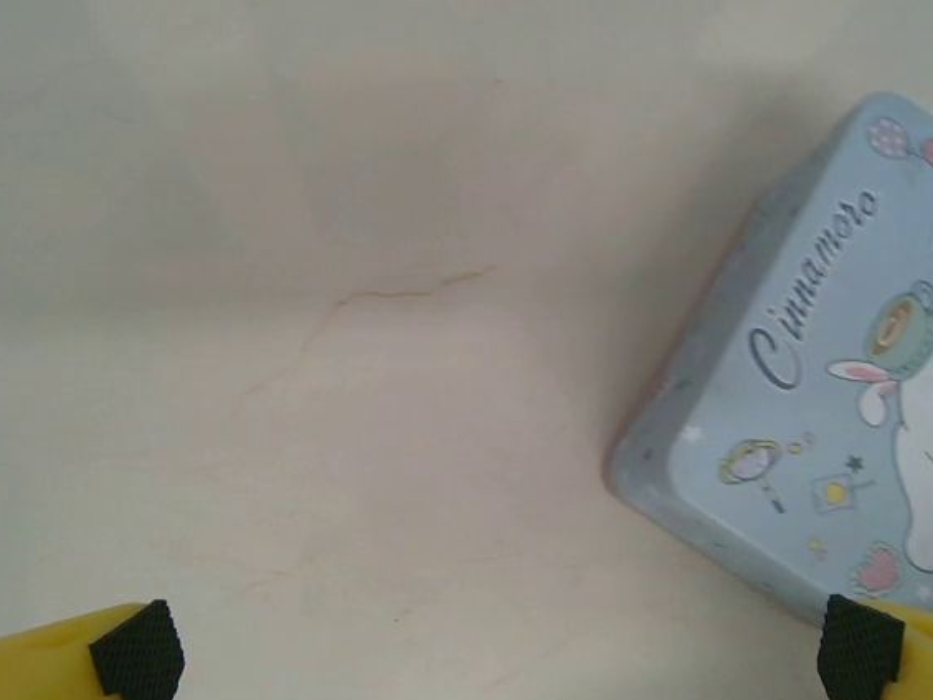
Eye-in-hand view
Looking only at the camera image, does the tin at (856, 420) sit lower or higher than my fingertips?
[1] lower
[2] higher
2
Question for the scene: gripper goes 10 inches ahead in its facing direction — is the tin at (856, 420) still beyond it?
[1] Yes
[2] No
2
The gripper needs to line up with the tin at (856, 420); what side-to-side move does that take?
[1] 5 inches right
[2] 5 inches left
1
